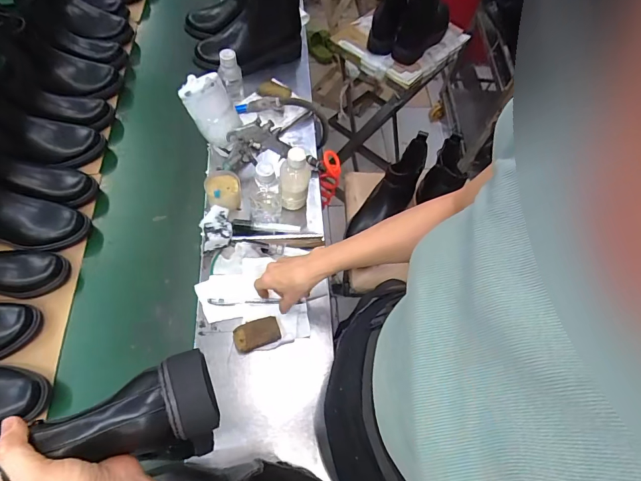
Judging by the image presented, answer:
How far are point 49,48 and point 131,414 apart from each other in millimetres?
886

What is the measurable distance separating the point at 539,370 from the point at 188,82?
0.707 m

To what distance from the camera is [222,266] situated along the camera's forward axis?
0.661 m

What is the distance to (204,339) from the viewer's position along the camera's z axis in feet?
2.008

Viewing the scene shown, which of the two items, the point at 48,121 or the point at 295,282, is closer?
the point at 295,282

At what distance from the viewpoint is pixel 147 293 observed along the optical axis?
26.47 inches

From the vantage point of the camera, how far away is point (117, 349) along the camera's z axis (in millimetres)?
615

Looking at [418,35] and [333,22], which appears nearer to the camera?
[418,35]

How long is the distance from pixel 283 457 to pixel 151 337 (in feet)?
0.967

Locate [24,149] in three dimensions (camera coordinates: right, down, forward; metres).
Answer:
(-0.585, -0.178, 0.730)

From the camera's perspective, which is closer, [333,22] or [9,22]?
[9,22]

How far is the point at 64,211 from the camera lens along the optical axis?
693 mm

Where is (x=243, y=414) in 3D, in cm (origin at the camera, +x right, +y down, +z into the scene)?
(-11.9, 26.7, 56.7)

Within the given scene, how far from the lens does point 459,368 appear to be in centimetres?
24.4

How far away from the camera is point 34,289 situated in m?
0.629

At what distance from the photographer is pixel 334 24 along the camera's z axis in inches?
63.04

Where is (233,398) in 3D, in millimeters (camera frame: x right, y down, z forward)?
(-136, 245, 574)

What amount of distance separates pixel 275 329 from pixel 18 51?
75.2 cm

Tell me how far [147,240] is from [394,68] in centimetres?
81.5

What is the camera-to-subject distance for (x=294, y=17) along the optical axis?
89.6cm

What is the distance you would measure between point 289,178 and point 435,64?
0.702m

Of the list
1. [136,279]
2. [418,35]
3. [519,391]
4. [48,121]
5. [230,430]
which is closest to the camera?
[519,391]

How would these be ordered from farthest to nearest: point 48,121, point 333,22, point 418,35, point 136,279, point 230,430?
point 333,22, point 418,35, point 48,121, point 136,279, point 230,430
